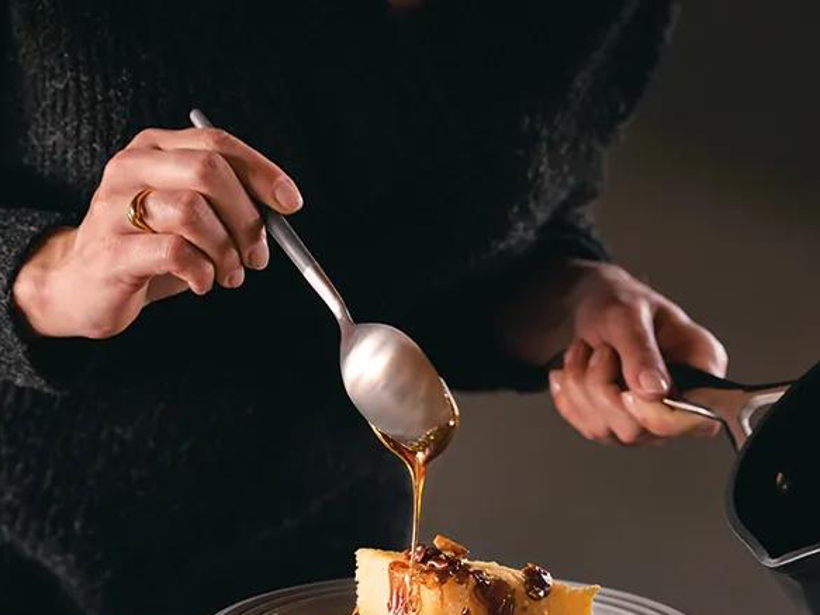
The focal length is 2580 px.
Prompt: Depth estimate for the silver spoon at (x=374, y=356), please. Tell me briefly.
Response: Maybe 1.131 metres.

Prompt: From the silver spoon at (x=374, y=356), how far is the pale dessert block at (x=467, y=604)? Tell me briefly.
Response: They're about 0.140 metres apart.

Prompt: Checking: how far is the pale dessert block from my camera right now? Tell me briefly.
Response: I'd estimate 1.047 metres.

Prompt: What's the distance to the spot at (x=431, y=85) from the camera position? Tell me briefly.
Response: I'd say 1.269 metres.

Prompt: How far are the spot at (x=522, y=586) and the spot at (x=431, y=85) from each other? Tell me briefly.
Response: Looks like 0.315 metres.

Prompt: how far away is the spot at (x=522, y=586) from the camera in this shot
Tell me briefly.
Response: Approximately 1.069 metres.

